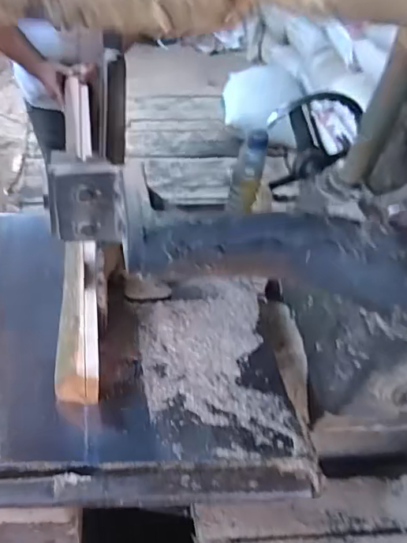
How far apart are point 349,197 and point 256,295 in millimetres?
240

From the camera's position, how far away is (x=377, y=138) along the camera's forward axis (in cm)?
96.5

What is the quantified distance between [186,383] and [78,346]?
21.3 cm

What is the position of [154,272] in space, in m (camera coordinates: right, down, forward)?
(-0.053, 0.006, 0.476)

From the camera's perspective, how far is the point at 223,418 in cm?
79.0

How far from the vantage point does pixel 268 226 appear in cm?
49.6

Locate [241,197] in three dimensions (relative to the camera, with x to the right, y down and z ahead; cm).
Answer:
(6.5, -13.9, 109.0)

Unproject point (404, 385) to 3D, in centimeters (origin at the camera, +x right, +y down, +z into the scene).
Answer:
(31.0, 19.7, 81.8)

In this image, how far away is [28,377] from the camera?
2.528 feet

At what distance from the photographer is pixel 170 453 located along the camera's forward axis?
2.382 feet

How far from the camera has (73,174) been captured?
0.59 metres

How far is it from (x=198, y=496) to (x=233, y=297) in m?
0.42

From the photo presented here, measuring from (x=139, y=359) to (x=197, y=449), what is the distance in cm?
20.3

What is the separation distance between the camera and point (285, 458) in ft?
2.46

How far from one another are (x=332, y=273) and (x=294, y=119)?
88.9cm

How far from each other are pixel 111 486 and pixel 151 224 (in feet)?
1.42

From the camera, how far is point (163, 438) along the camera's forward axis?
742 mm

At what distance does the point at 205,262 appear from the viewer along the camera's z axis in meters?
0.48
